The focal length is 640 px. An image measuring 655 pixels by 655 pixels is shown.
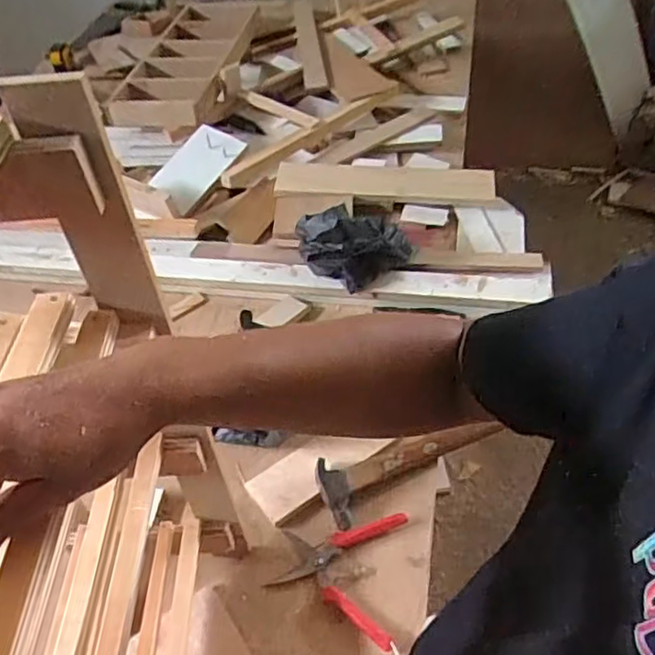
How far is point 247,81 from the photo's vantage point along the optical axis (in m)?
1.493

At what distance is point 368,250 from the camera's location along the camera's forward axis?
1.023 meters

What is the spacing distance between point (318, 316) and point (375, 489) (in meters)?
0.347

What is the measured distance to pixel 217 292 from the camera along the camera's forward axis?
1.090 meters

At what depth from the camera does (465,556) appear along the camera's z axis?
4.906 feet

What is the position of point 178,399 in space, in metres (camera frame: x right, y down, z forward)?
(-0.084, 0.041, 0.360)

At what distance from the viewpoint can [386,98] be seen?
1535mm

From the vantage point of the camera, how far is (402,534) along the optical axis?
78.4cm

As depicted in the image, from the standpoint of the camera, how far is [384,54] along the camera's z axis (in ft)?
5.672

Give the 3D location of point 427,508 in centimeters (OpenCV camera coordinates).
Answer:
(12.5, 22.8, 79.8)

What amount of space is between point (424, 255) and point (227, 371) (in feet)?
2.491

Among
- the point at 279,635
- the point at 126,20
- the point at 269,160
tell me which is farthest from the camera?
the point at 126,20

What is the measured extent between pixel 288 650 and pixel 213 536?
0.149 metres

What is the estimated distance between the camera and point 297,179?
1.260 metres

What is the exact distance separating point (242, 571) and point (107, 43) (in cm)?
150.4

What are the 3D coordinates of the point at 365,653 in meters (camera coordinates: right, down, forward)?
(0.042, 0.358, 0.697)

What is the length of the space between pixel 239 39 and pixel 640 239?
5.495 ft

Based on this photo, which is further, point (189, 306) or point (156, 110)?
point (156, 110)

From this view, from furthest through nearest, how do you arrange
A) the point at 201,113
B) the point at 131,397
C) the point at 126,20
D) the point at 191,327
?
the point at 126,20 > the point at 201,113 > the point at 191,327 > the point at 131,397

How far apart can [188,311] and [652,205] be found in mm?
2117

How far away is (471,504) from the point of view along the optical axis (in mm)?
1580

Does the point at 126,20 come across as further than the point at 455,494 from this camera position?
Yes

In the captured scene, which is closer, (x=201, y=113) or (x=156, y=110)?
(x=156, y=110)
